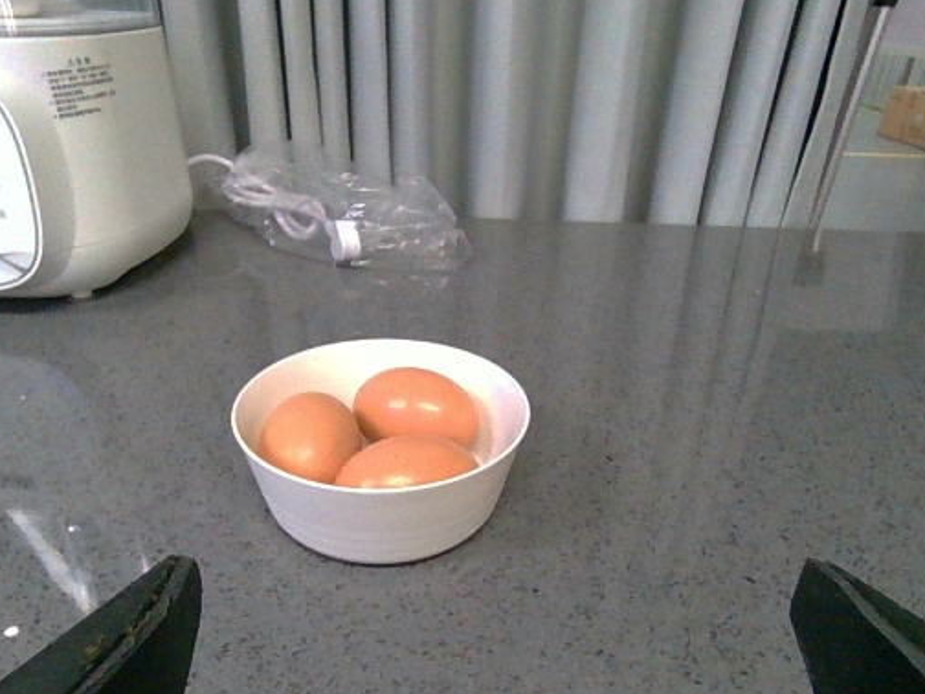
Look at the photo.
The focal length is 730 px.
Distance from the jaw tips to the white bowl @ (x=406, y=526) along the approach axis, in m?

about 0.129 meters

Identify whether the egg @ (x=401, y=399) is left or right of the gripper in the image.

left

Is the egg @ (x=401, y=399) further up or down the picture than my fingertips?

up

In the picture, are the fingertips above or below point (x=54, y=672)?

above

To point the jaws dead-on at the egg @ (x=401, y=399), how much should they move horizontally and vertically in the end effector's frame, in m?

0.019 meters left, 0.082 meters down

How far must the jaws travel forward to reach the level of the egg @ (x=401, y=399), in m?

about 0.201 meters

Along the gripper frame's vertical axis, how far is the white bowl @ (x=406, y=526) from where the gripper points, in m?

0.093 meters down

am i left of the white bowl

no

